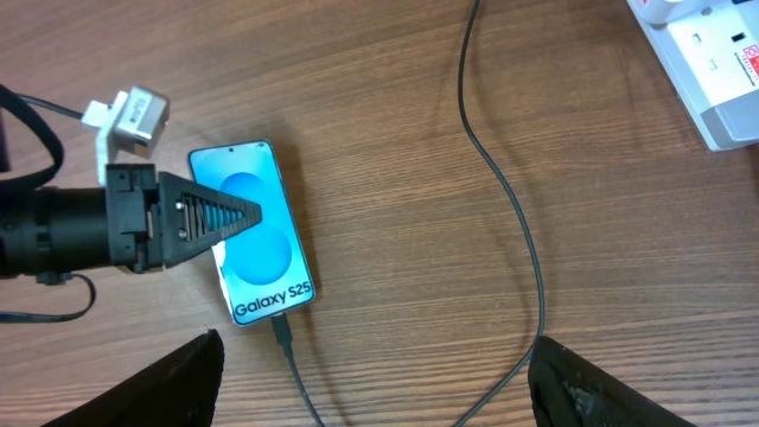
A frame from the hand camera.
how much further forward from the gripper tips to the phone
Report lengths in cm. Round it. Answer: 19
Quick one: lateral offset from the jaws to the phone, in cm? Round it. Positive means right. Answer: -9
